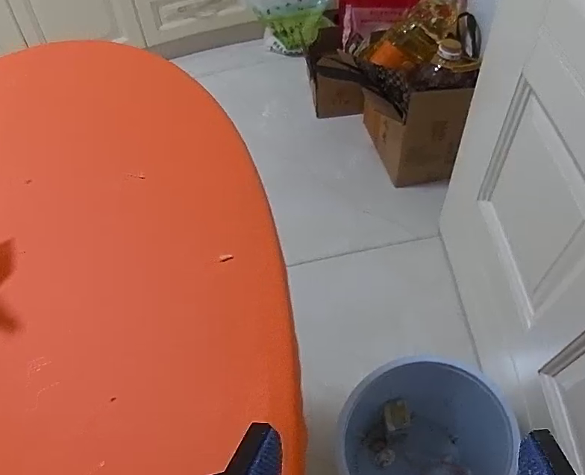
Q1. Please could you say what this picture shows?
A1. It shows an indoor room with an orange table, a round bin, a white door and cardboard boxes of bottles on a pale tiled floor.

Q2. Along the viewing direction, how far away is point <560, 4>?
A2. 41.6 cm, roughly.

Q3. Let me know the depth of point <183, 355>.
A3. Its depth is about 17.4 cm.

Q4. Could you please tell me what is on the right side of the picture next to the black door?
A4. The door is white, not black; a round bin is next to it.

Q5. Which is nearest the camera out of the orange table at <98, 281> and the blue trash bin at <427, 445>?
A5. the orange table

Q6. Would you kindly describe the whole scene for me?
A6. A large orange tabletop with a rounded edge fills the left side of the view, above a pale tiled floor. A round bluish bin with some rubbish inside stands at the lower right, beside a white panelled door. Further back, cardboard boxes holding bottles and other items sit on the floor, with pale cabinets at the upper left.

